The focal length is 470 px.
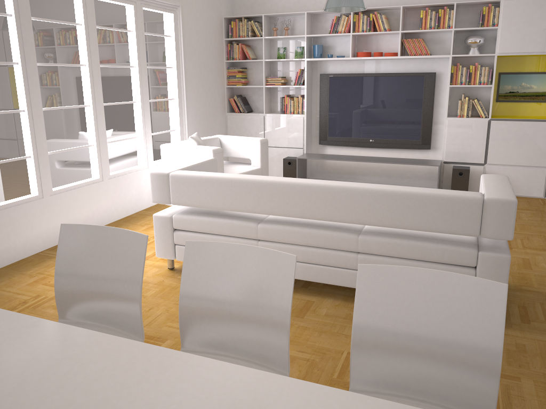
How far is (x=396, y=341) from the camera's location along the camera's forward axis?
63.2 inches

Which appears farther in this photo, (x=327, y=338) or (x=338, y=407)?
(x=327, y=338)

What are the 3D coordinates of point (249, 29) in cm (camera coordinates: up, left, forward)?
(252, 35, 722)

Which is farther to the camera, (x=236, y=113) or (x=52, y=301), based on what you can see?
(x=236, y=113)

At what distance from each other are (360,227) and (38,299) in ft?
7.90

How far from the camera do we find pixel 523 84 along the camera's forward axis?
20.4ft

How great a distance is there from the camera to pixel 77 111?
4.77 metres

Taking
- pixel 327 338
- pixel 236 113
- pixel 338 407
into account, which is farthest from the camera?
pixel 236 113

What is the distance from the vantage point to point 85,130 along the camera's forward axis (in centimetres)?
489

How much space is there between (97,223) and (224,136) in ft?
6.36

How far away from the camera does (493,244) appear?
3054mm

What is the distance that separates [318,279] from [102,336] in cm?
203

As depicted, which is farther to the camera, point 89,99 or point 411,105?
point 411,105

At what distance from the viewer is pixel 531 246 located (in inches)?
175

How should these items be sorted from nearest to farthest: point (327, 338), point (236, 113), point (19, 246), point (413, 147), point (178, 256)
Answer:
point (327, 338)
point (178, 256)
point (19, 246)
point (413, 147)
point (236, 113)

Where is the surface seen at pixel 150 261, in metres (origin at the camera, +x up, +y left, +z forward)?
(-0.59, 1.08, 4.16)

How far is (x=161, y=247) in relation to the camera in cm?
387

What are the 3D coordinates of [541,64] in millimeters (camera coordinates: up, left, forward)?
(1675, -3457, 6088)

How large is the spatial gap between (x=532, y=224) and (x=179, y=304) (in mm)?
4512

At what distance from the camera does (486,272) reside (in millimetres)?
2945

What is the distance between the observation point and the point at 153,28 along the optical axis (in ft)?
19.0

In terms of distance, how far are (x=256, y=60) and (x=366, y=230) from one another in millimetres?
4627

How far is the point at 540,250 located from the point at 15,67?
4.96 meters
